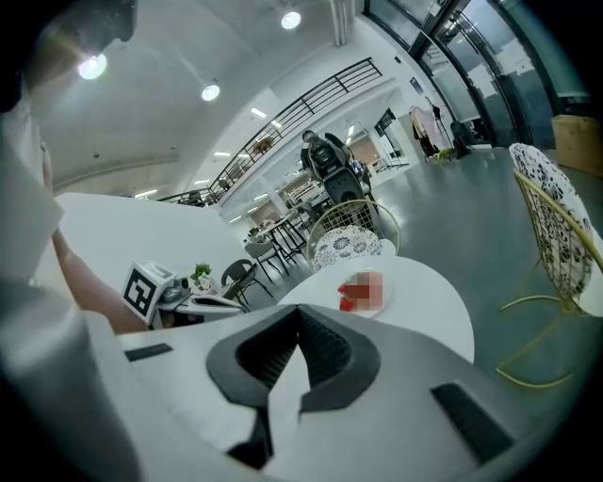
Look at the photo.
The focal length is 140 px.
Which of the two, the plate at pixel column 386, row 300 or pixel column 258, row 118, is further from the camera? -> pixel column 258, row 118
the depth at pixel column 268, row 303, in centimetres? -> about 186.8 cm
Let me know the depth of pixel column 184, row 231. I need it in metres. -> about 2.558 m
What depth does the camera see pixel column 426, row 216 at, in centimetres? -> about 145.6 cm
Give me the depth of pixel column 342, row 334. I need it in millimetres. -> about 61 mm
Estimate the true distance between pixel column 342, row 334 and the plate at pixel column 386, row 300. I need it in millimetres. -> about 240 mm
